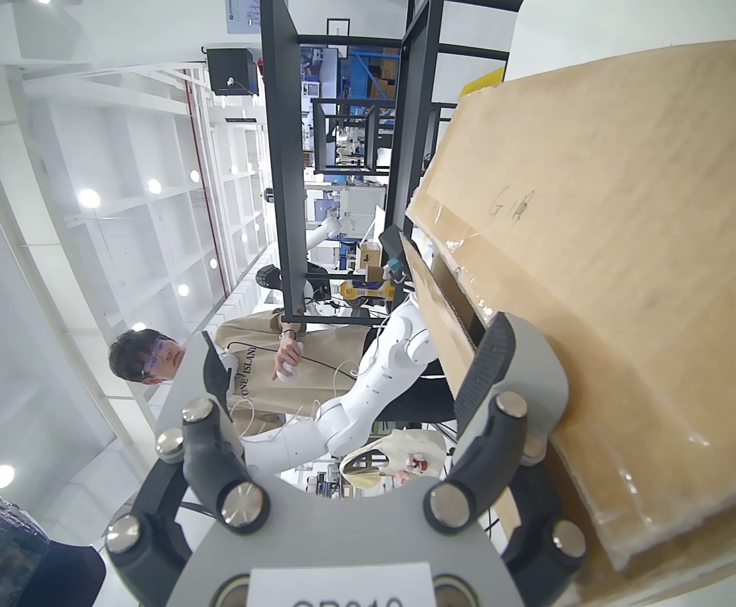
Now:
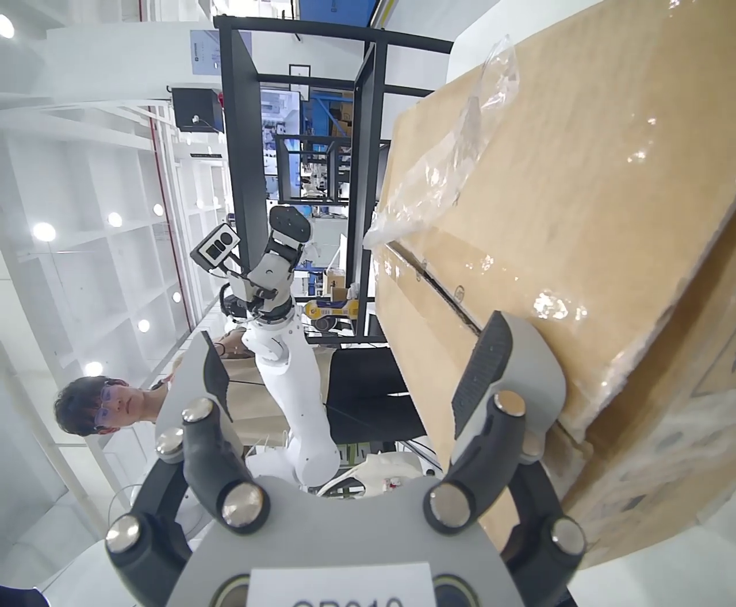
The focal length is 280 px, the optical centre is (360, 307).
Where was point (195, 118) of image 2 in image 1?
[230, 81]
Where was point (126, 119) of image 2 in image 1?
[163, 83]
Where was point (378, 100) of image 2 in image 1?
[431, 61]
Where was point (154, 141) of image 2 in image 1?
[189, 105]
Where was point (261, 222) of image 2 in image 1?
[299, 195]
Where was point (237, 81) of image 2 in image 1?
[278, 46]
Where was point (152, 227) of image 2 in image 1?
[189, 193]
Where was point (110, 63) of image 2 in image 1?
[145, 25]
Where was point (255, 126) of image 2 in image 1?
[294, 92]
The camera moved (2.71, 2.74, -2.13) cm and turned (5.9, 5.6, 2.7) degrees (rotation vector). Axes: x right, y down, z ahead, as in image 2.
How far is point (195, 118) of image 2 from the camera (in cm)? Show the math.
In image 1: (230, 81)
Lens distortion: too large to triangulate
Depth ≈ 286.5 cm
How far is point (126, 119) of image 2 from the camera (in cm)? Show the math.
In image 1: (163, 83)
Lens distortion: too large to triangulate
Depth ≈ 367.1 cm
